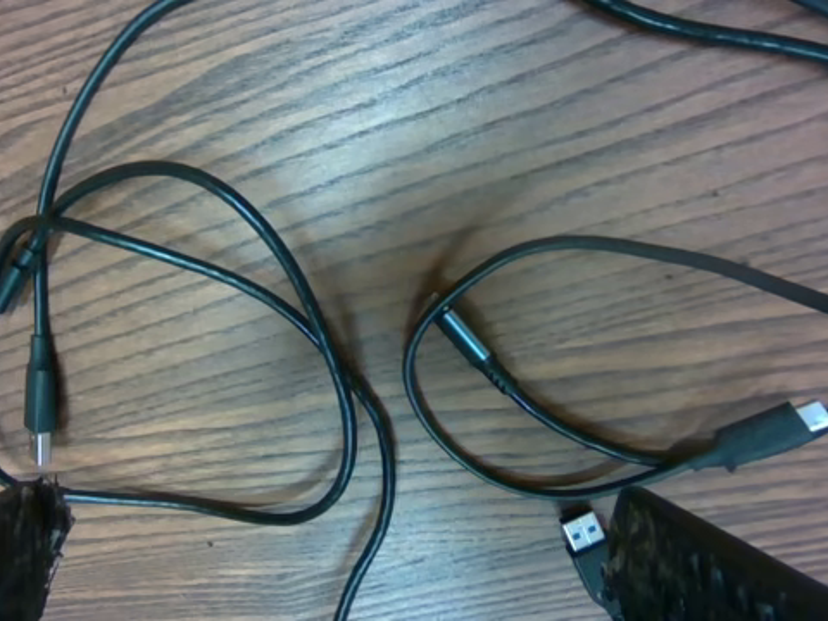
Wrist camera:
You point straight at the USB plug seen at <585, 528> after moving 0.09 meters to the right and 0.08 meters down.
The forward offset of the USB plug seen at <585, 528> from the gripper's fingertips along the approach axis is 0.08 meters.
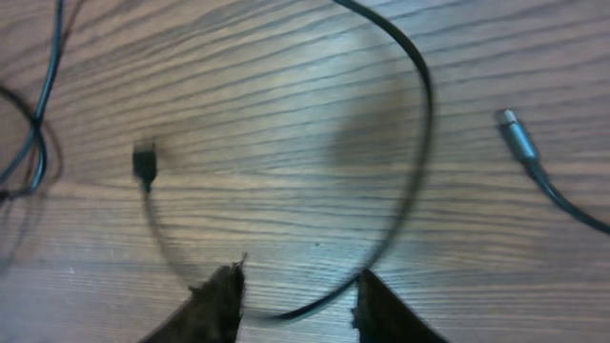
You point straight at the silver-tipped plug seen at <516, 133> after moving 0.11 meters to the right and 0.02 meters up.
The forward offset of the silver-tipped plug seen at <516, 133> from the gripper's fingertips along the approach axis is 0.08 meters.
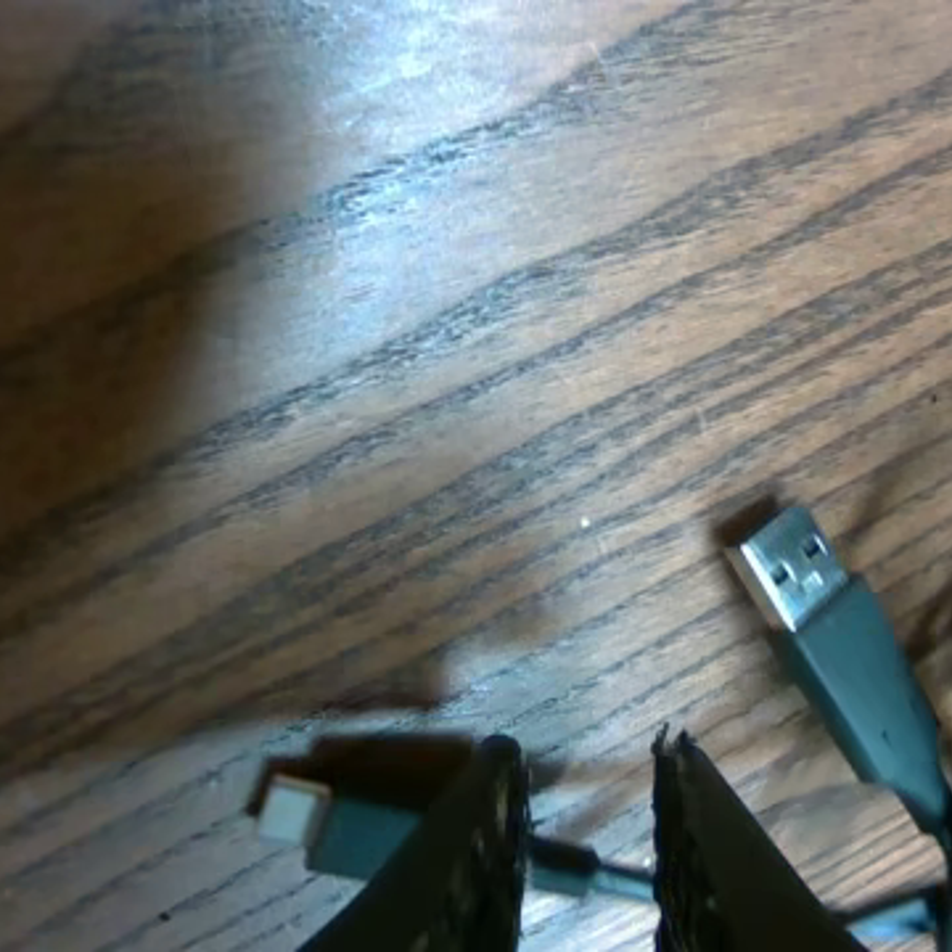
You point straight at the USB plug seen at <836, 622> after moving 0.03 meters to the right and 0.01 meters up.
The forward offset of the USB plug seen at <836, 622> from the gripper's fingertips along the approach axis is 0.02 meters.
